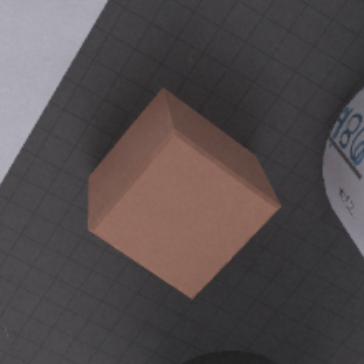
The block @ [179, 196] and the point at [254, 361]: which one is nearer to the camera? block @ [179, 196]
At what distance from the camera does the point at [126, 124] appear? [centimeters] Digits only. 25.9
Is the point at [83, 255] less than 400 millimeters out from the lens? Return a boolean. True
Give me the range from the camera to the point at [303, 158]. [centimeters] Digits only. 27.2
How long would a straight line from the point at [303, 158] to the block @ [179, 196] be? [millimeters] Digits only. 64
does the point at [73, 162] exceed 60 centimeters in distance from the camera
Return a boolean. False
